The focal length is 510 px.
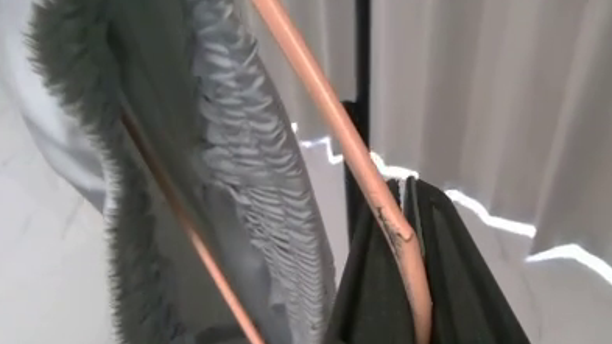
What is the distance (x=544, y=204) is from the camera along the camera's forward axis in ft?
4.51

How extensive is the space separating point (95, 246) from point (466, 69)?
1.23m

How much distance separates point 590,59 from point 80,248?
153.9 cm

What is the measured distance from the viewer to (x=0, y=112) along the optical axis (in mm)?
2255

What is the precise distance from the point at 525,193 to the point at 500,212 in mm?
123

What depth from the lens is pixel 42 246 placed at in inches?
64.42

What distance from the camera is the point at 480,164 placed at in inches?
60.12

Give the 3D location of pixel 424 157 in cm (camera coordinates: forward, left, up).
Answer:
(161.4, -38.5, 4.6)

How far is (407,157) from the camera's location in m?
1.75

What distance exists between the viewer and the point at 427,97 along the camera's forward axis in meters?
1.49

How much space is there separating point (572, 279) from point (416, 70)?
0.76 meters

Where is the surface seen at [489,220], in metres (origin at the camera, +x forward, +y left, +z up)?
(1.574, -0.594, -0.154)

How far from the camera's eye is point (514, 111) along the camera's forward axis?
4.399ft

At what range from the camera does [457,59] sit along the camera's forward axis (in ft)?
4.55

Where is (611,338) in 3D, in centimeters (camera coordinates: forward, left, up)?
(120.6, -79.5, -43.3)

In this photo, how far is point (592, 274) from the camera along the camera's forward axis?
4.500 ft
